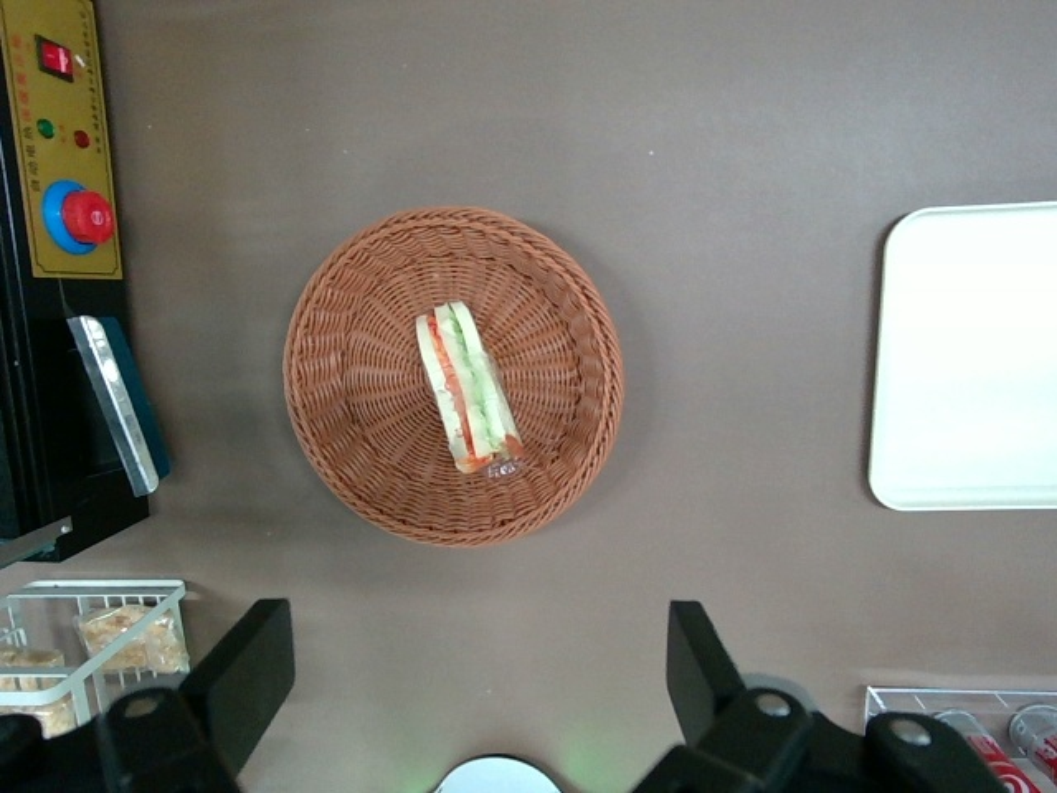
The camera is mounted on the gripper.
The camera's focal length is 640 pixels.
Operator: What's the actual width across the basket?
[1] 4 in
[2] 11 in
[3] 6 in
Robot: 2
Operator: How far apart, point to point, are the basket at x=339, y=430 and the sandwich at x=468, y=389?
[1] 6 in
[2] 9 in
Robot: 1
